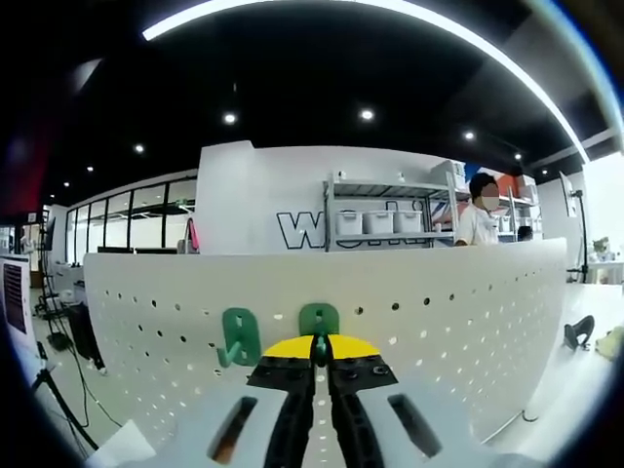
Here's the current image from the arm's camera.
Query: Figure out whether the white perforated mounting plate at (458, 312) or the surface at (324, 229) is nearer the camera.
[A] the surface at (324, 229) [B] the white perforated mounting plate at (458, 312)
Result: B
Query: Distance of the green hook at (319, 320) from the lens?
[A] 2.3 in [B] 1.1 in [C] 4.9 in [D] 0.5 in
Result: C
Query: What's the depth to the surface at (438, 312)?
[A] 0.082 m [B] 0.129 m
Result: B
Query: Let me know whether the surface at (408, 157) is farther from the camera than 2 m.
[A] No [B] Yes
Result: B
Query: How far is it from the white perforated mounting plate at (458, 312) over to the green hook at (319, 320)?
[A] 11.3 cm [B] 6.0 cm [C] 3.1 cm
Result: A
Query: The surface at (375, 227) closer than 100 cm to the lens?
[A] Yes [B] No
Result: B
